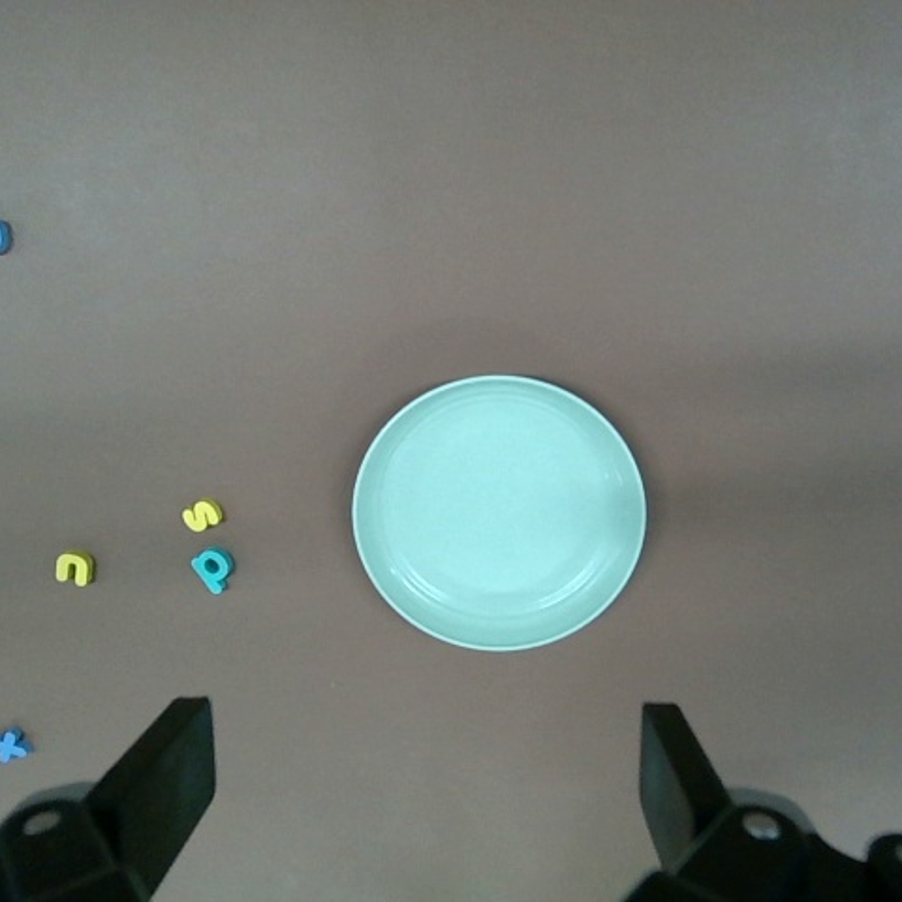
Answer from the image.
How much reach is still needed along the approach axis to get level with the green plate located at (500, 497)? Roughly 34.8 cm.
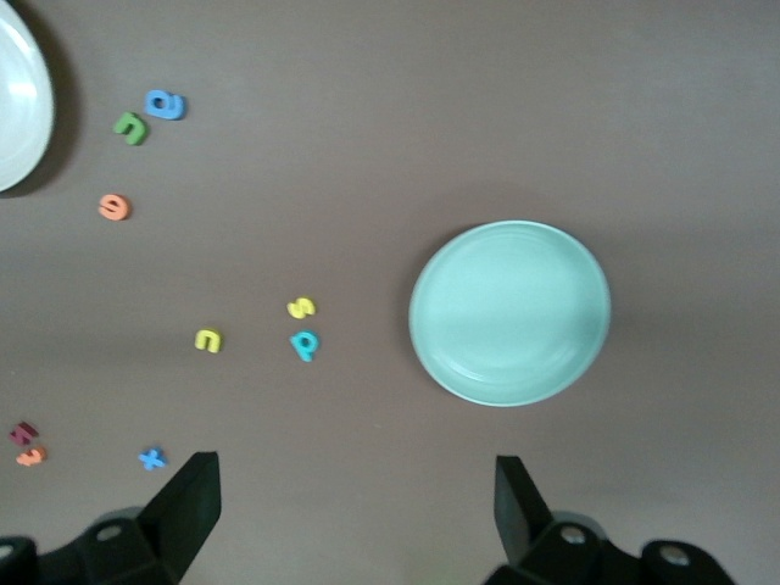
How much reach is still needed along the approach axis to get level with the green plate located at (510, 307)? Roughly 33.2 cm.
